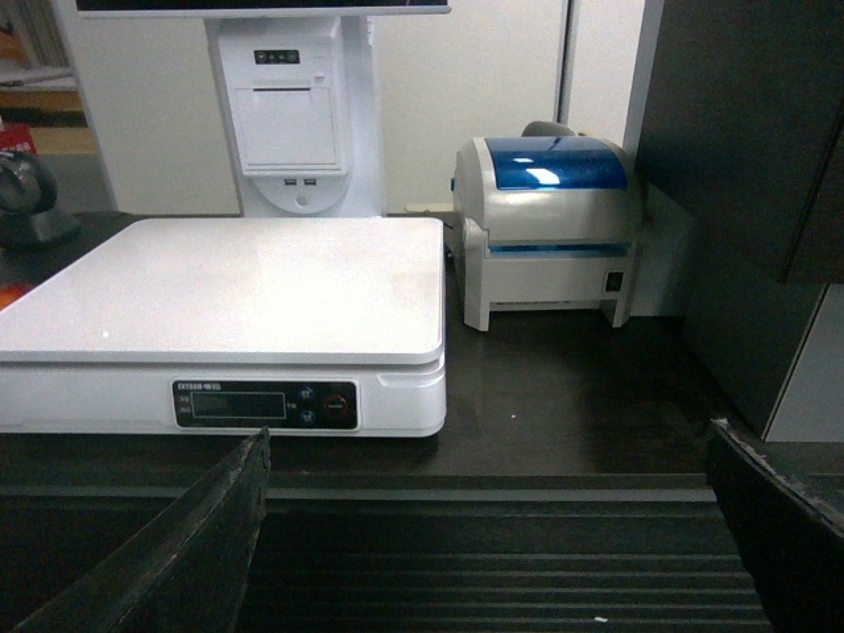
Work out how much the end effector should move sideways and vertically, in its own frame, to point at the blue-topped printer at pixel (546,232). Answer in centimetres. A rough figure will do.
Shift 9 centimetres to the right and 10 centimetres down.
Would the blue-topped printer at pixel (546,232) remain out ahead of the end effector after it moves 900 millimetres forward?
no
